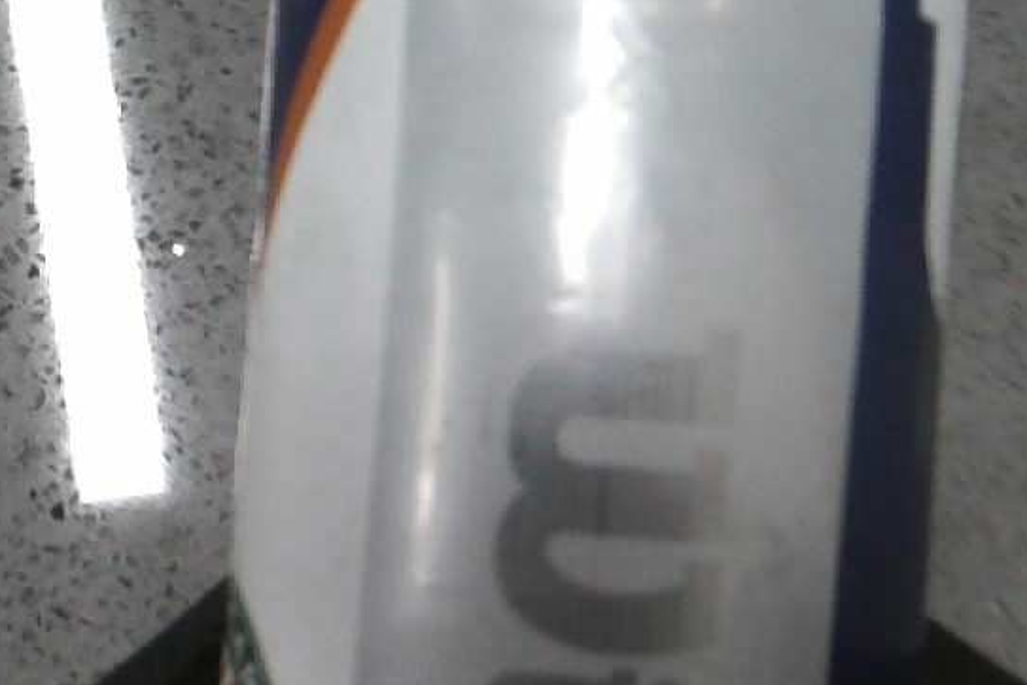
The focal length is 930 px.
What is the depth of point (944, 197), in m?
0.07
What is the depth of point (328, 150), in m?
0.07
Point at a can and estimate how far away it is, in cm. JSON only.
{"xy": [587, 413], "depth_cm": 6.2}
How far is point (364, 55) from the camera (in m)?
0.06
